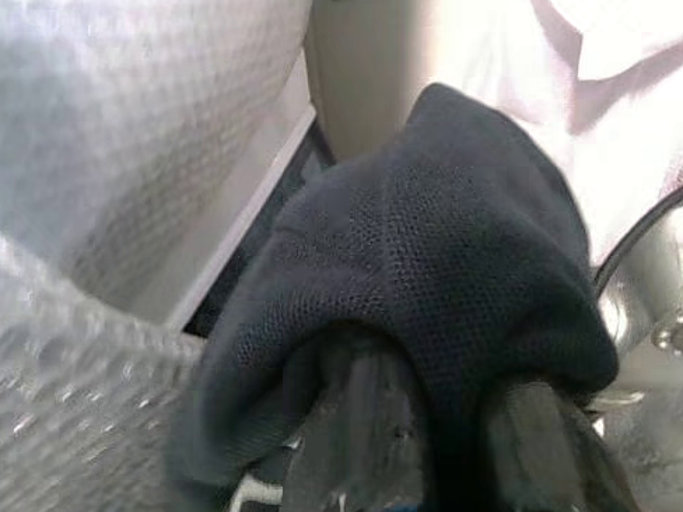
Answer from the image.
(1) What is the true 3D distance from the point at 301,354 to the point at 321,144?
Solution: 37.5 cm
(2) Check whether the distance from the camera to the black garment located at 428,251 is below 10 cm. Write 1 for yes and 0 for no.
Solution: 1
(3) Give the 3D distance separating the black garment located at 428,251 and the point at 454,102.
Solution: 6.6 cm
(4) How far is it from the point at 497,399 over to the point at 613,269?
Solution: 16.9 cm
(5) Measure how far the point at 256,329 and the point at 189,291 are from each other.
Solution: 23.8 cm
